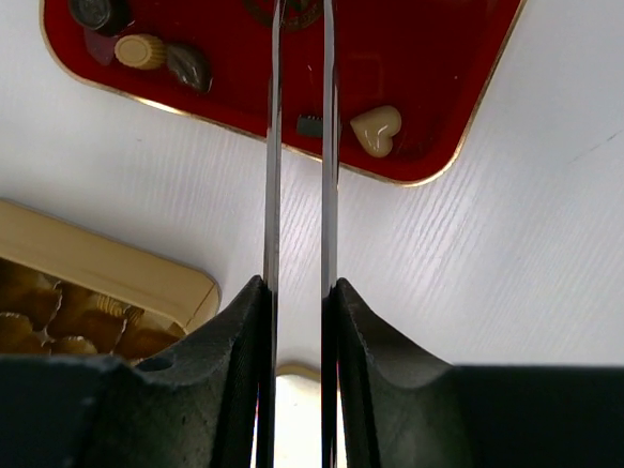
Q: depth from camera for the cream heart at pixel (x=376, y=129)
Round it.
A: ~23 cm.
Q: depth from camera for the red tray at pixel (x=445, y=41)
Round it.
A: ~23 cm.
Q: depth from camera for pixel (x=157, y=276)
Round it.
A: ~26 cm.
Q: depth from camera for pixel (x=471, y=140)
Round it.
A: ~24 cm.
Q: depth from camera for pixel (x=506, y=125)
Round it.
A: ~24 cm.
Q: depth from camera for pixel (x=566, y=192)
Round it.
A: ~25 cm.
